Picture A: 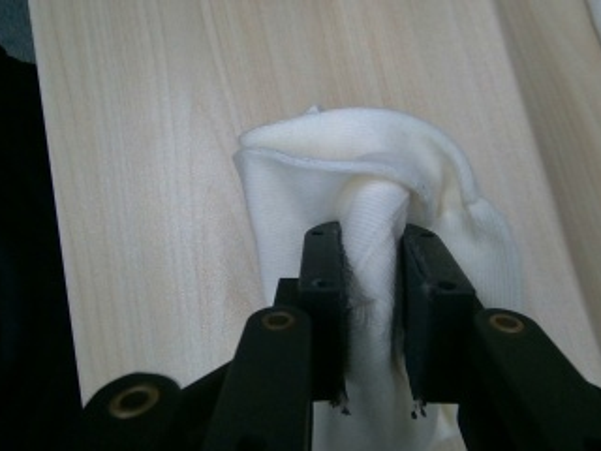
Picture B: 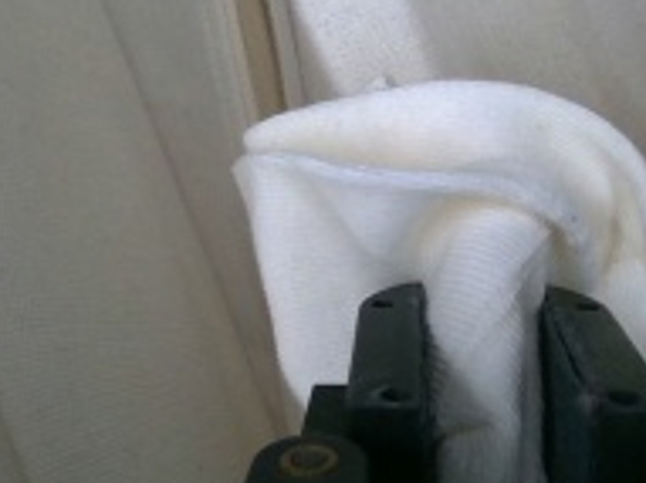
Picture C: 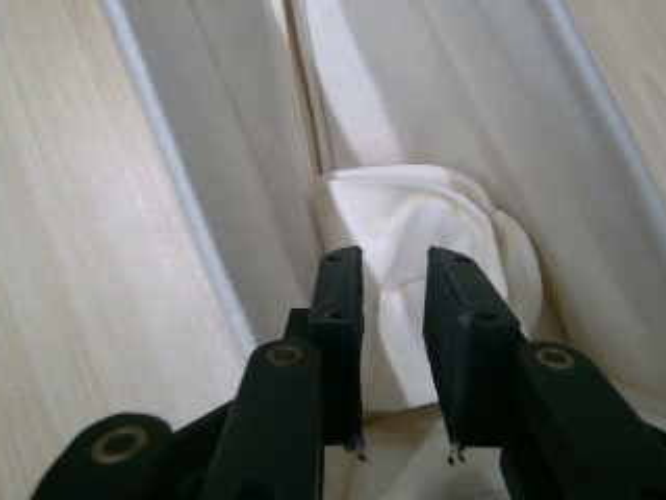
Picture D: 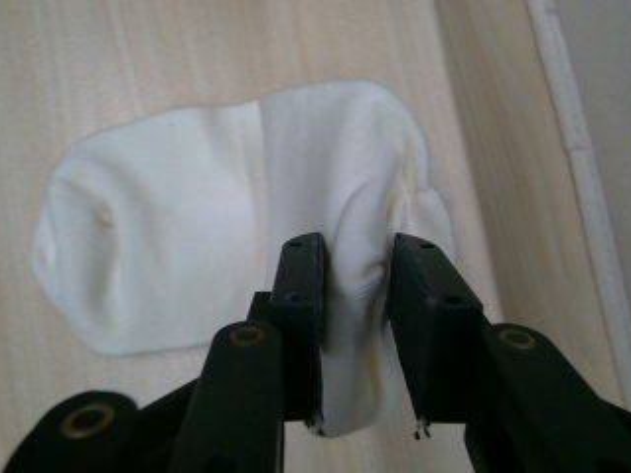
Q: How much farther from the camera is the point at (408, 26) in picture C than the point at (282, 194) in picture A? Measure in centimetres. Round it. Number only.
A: 10
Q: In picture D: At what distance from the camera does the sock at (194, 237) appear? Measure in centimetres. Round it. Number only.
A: 16
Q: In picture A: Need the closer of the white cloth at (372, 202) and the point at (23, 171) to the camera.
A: white cloth at (372, 202)
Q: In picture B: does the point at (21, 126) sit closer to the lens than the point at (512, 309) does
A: no
